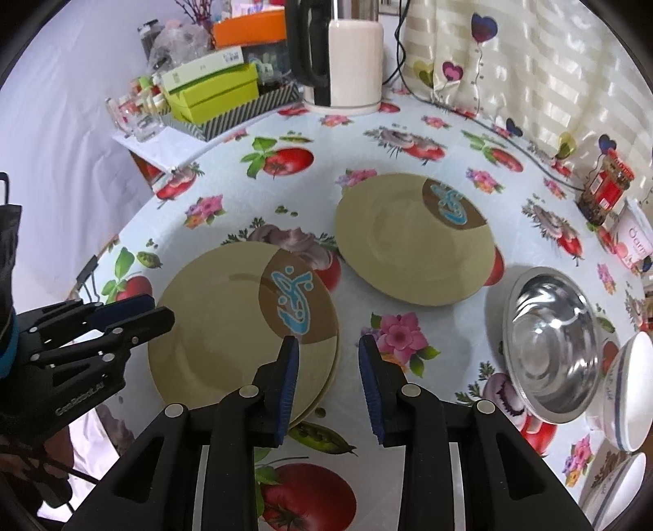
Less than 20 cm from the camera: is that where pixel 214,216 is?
no

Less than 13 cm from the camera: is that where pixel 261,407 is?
yes

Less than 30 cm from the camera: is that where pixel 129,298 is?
yes

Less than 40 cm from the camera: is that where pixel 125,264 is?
yes

